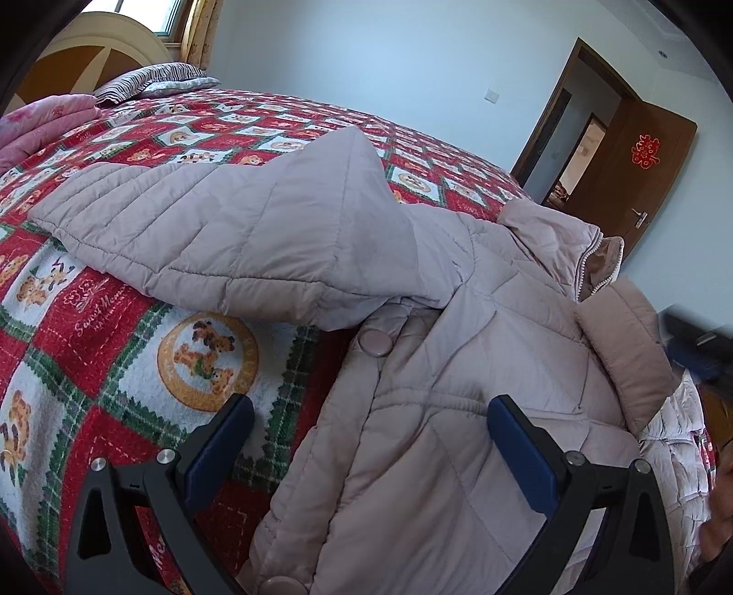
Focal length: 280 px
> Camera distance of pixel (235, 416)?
8.6 cm
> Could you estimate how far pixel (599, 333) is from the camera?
17.7 cm
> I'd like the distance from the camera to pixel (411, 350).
11.3 cm
